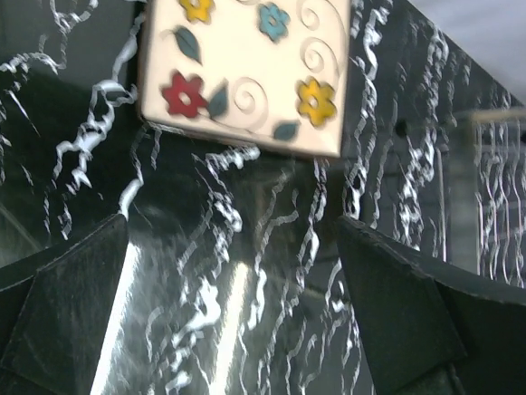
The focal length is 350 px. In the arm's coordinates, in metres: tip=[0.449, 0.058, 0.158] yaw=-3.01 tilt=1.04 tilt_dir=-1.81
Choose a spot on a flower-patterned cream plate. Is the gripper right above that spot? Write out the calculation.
Flower-patterned cream plate: pixel (244, 52)
Where the gripper would land: (137, 215)
Gap right in the image ≈ 0.086 m
Gap up in the image ≈ 0.144 m
Image right, in the arm's axes = (cos(yaw), sin(yaw)) = (cos(-3.01), sin(-3.01)) = (-0.991, -0.131)
Image up, in the arm's axes = (-sin(yaw), cos(yaw)) = (0.131, -0.991)
Move = gap right × image right + gap up × image up = 0.086 × (-0.991, -0.131) + 0.144 × (0.131, -0.991) = (-0.066, -0.154) m
Goal = tip + move = (0.449, 0.058) + (-0.066, -0.154) = (0.383, -0.096) m
Length of the move = √((-0.066)² + (-0.154)²) = 0.168 m
Lined up (within 0.02 m)? 0.168 ≥ 0.02, so no
